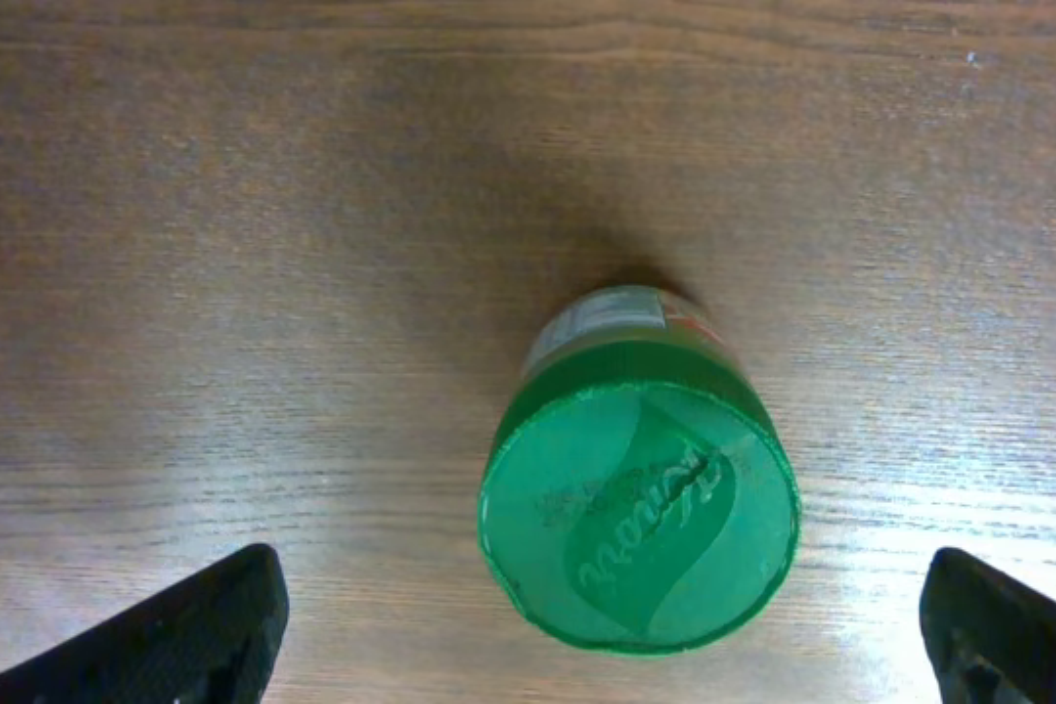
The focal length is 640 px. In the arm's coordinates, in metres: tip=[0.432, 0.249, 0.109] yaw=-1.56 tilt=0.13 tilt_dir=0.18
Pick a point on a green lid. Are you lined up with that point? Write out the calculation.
Green lid: at (642, 497)
Where the gripper would land: (600, 485)
Gap right in the image: about 0.008 m
Gap up in the image: about -0.003 m
Image right, in the arm's axes = (cos(yaw), sin(yaw)) = (cos(-1.56), sin(-1.56)) = (0.011, -1.000)
Image up, in the arm's axes = (-sin(yaw), cos(yaw)) = (1.000, 0.011)
Move = gap right * image right + gap up * image up = 0.008 * (0.011, -1.000) + (-0.003) * (1.000, 0.011) = (-0.003, -0.008) m
Goal = tip + move = (0.432, 0.249) + (-0.003, -0.008) = (0.429, 0.241) m
Length of the move = sqrt((-0.003)^2 + (-0.008)^2) = 0.009 m
Lined up (within 0.02 m)? 0.009 < 0.02, so yes
